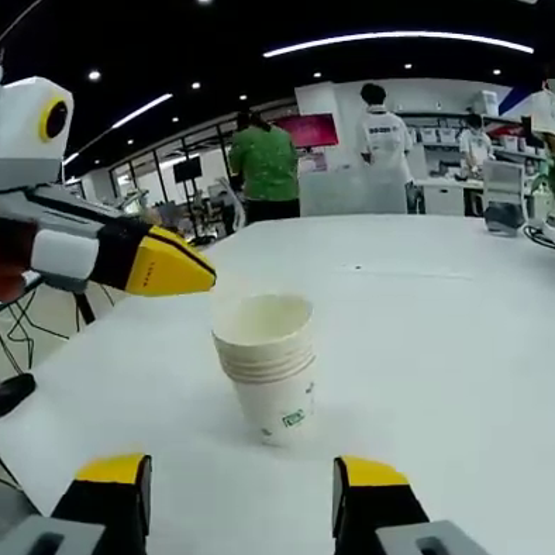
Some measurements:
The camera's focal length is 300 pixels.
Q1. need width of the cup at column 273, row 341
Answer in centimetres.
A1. 6.5

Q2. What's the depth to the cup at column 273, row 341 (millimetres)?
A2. 184

